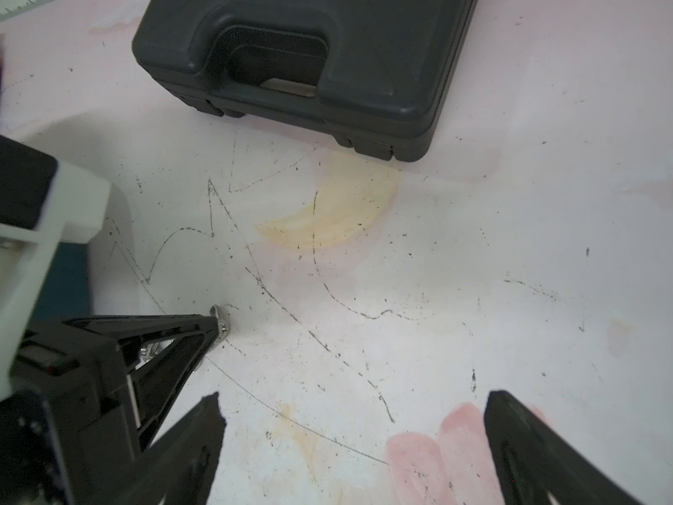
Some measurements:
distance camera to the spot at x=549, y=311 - 17 centimeters.
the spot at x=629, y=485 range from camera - 15 centimeters.
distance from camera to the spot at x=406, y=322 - 19 centimeters.
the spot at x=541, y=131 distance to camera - 19 centimeters.
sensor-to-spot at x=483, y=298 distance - 18 centimeters.
